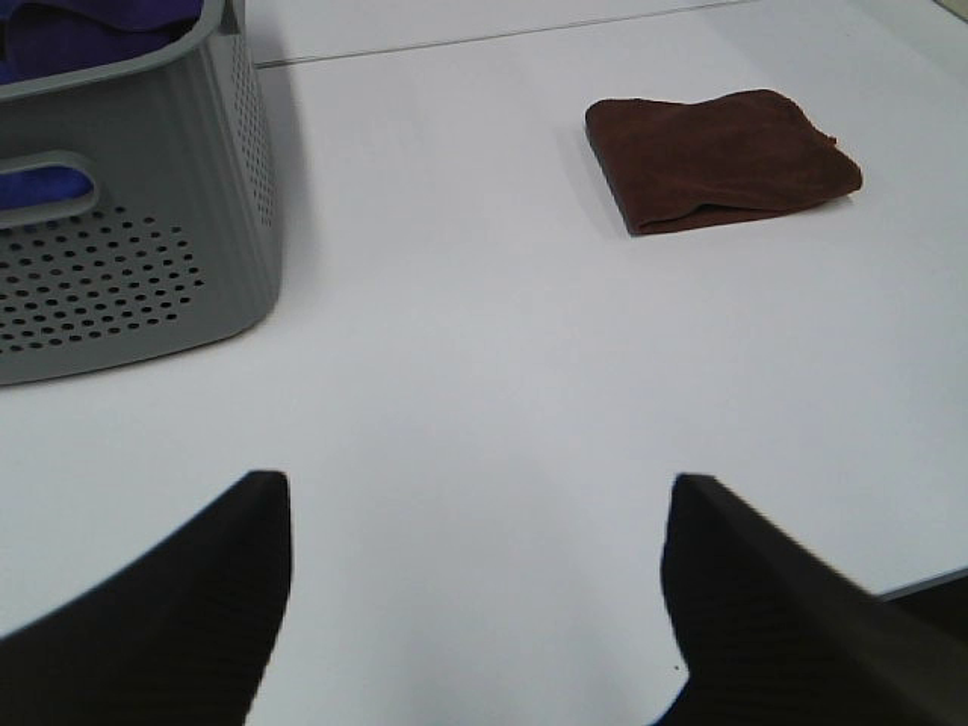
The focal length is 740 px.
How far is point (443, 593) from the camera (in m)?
0.364
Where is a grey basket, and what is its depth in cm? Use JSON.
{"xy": [153, 227], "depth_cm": 37.9}
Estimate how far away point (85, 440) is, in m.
0.421
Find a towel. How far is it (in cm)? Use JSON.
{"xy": [719, 156], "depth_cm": 58.7}
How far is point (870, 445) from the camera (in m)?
0.420
